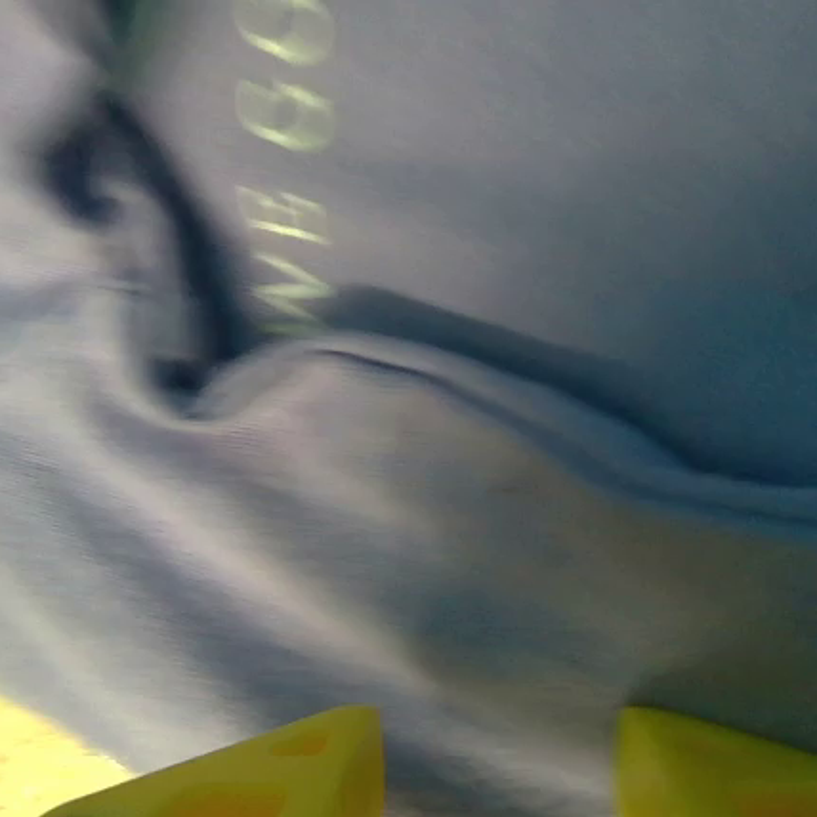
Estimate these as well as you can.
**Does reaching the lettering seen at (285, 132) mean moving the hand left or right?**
left

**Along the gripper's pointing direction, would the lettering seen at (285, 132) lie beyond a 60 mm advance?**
no

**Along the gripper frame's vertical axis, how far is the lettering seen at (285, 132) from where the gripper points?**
up: 69 mm

